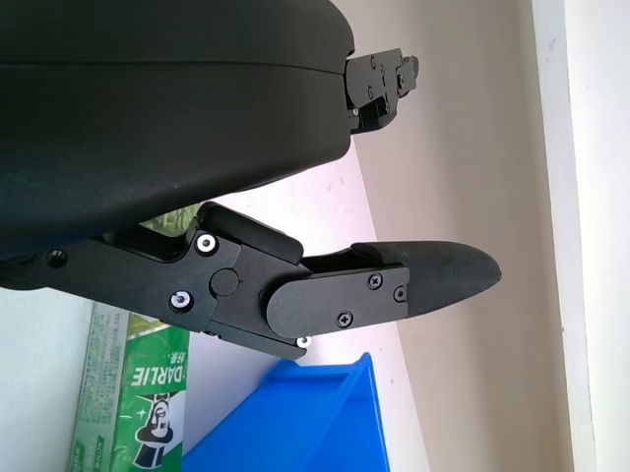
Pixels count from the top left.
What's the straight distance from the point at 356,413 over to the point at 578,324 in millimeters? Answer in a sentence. It comes to 269 mm.
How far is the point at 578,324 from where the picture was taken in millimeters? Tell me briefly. Roughly 373 mm from the viewpoint.
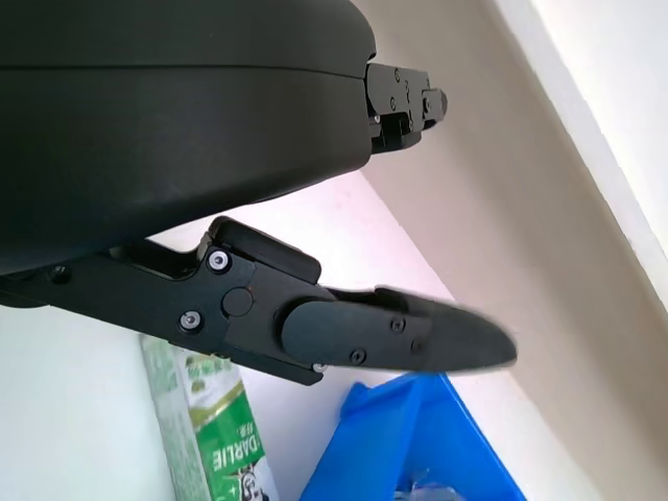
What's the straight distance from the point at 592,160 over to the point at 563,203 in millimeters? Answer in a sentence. It comes to 47 mm.
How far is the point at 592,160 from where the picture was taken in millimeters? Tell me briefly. Roughly 353 mm from the viewpoint.
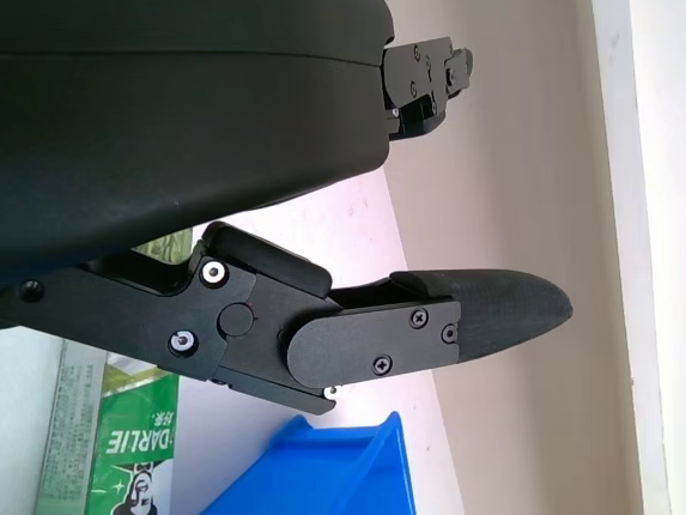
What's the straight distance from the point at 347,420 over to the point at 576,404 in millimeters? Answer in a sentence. It comes to 239 mm.
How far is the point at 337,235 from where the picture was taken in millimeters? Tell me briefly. Roughly 307 mm from the viewpoint.
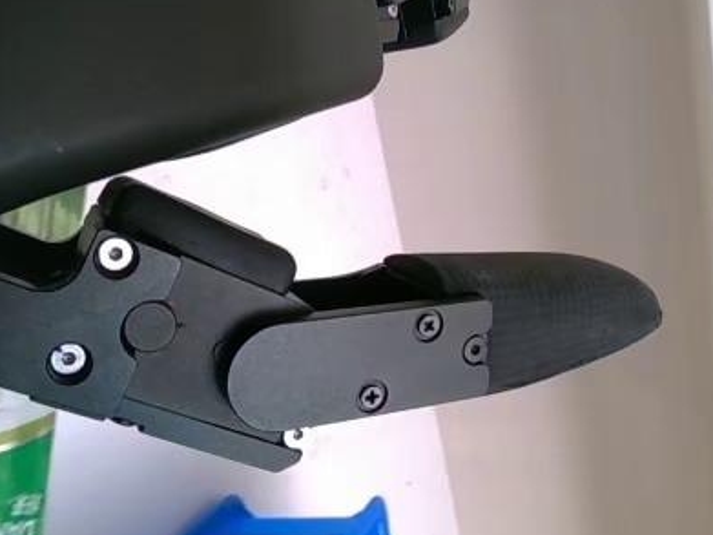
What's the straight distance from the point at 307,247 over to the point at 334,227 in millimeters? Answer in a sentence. It comes to 27 mm.
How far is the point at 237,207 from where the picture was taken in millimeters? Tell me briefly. Roughly 267 mm from the viewpoint.
